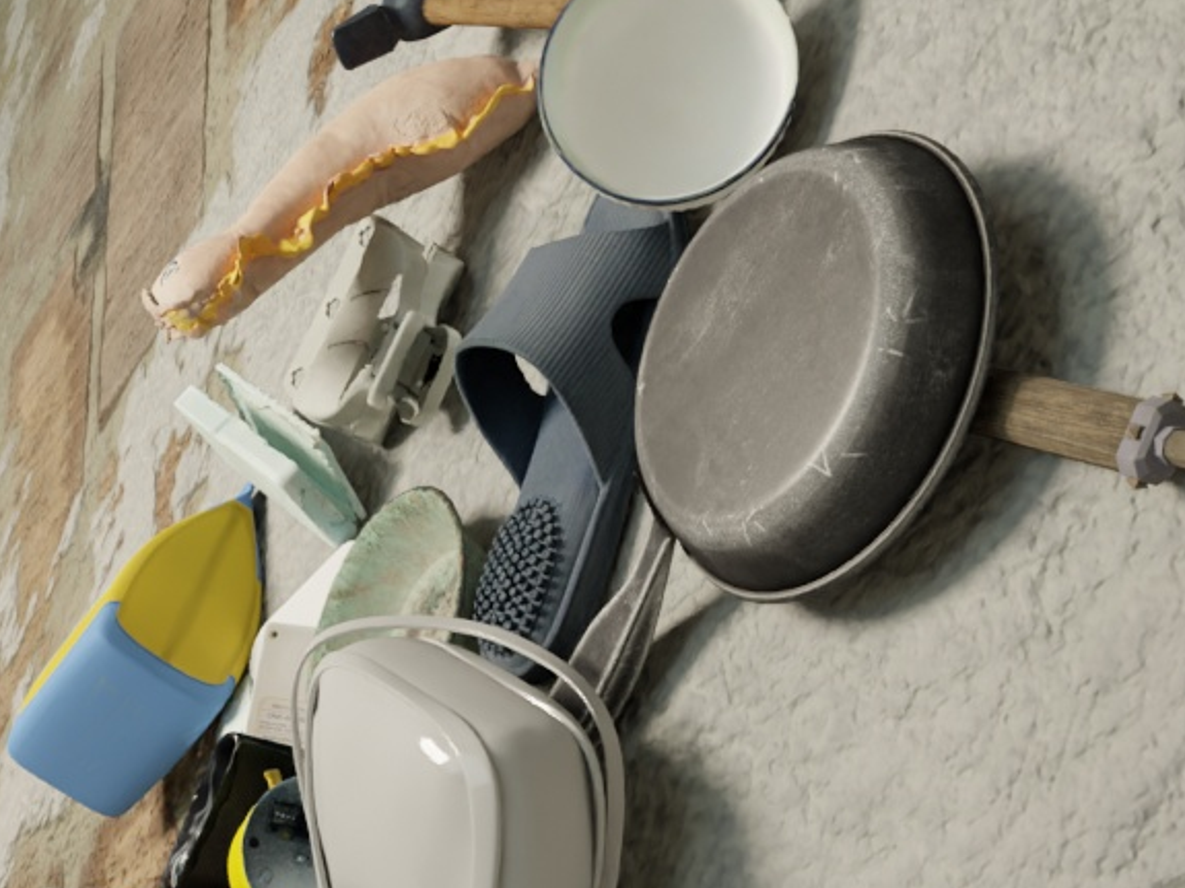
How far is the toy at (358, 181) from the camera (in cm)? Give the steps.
Edges: (144, 309), (531, 66)
True size across the line of sight ≈ 25.8 cm
Apparent size = √((531 − 144)² + (309 − 66)²) = 457 px
Focal length ≈ 1890 px
Distance = focal length × true size / apparent size = 1890 × 25.8 / 457 = 106.7 cm
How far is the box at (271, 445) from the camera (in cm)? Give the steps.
Edges: (188, 387), (351, 541)
True size across the line of sight ≈ 14.2 cm
Apparent size = √((351 − 188)² + (541 − 387)²) = 224 px
Distance = focal length × true size / apparent size = 1890 × 14.2 / 224 = 119.8 cm
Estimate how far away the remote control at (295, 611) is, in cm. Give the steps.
Edges: (354, 541), (250, 681)
True size across the line of sight ≈ 10.6 cm
Apparent size = √((354 − 250)² + (681 − 541)²) = 174 px
Distance = focal length × true size / apparent size = 1890 × 10.6 / 174 = 115.1 cm
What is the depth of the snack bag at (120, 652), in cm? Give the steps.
Edges: (253, 490), (31, 775)
True size across the line of sight ≈ 24.2 cm
Apparent size = √((253 − 31)² + (775 − 490)²) = 361 px
Distance = focal length × true size / apparent size = 1890 × 24.2 / 361 = 126.7 cm
